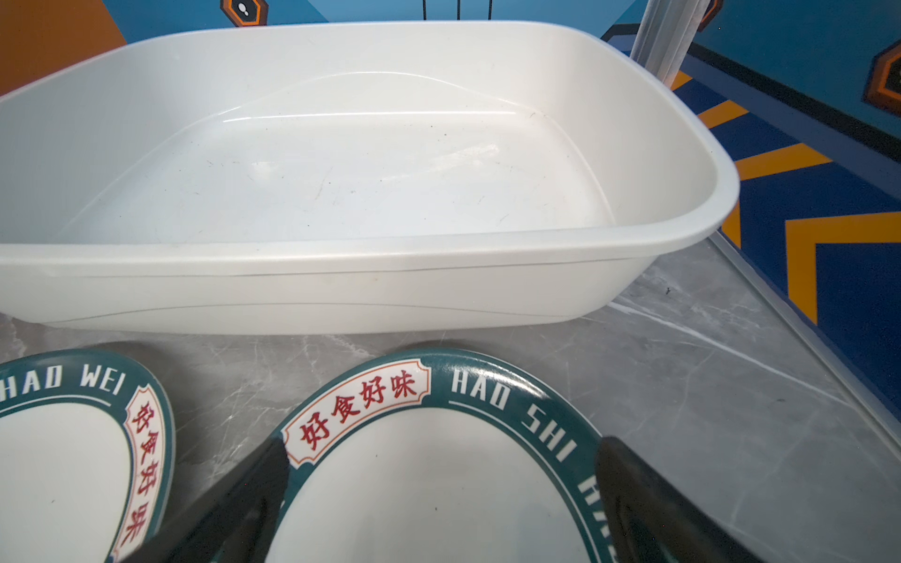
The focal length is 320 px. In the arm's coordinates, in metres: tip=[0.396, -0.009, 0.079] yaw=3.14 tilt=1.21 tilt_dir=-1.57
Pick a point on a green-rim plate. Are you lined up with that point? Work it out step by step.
Green-rim plate: pixel (439, 491)
Spot straight below the gripper: (441, 499)
Error right in the image ≈ -0.001 m
Error up in the image ≈ 0.003 m
Image right, in the arm's axes = (cos(yaw), sin(yaw)) = (cos(3.14), sin(3.14)) = (-1.000, 0.002)
Image up, in the arm's axes = (-sin(yaw), cos(yaw)) = (-0.002, -1.000)
Move = error right × image right + error up × image up = -0.001 × (-1.000, 0.002) + 0.003 × (-0.002, -1.000) = (0.001, -0.003) m
Goal = tip + move = (0.396, -0.009) + (0.001, -0.003) = (0.397, -0.012) m
Distance to move = √(0.001² + (-0.003)²) = 0.003 m
Lined up (within 0.02 m)? 0.003 < 0.02, so yes
